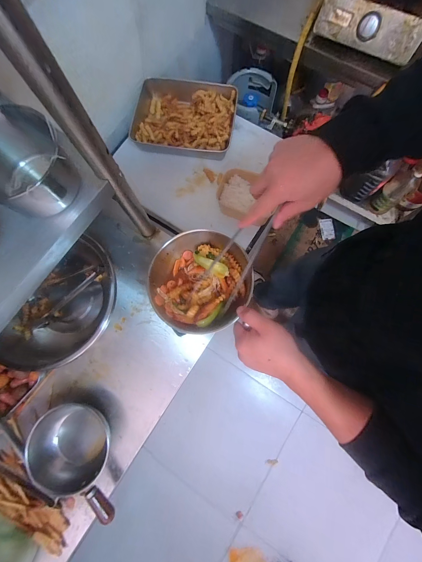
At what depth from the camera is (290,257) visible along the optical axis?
55.19 inches

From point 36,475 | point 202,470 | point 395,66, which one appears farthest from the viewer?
point 202,470

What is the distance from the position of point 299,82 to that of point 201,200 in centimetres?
77.9

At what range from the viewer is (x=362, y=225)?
1.397 metres

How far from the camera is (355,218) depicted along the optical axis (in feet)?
4.518

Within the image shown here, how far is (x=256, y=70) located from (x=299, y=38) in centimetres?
14.4

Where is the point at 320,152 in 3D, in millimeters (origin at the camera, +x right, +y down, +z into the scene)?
(124, -145, 267)

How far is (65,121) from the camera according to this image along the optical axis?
273 millimetres

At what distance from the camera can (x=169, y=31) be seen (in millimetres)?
728

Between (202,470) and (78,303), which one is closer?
(78,303)

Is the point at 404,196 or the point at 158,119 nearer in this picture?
the point at 158,119

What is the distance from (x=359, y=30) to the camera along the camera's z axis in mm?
646

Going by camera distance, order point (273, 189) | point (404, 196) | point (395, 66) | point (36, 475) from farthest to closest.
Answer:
point (404, 196), point (395, 66), point (36, 475), point (273, 189)

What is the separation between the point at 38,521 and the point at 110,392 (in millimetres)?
270

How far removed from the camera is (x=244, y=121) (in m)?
0.749

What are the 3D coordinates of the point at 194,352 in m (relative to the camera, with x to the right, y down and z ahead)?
(-0.039, 0.168, 0.551)

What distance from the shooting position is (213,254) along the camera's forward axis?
45.3cm

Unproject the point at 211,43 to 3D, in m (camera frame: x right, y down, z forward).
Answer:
(0.001, -0.865, 0.861)

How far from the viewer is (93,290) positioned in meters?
0.629

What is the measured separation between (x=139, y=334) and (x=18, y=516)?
42.1 cm

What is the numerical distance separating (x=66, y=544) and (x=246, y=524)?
1068 millimetres

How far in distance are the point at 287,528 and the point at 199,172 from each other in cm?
169.0

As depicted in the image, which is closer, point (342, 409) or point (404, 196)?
point (342, 409)
